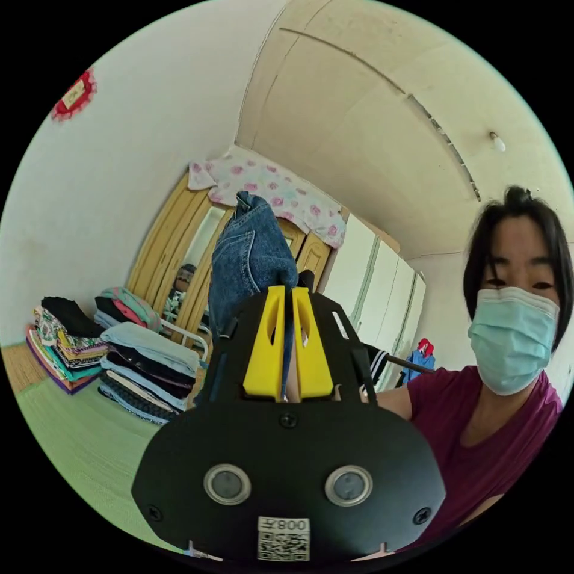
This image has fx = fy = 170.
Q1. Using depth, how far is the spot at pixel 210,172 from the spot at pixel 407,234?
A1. About 3.43 m.

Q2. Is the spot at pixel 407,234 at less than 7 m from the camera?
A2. Yes.

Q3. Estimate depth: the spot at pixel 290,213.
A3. About 1.65 m.

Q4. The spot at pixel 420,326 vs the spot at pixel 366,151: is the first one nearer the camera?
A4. No.

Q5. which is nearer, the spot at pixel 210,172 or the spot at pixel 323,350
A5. The spot at pixel 323,350.

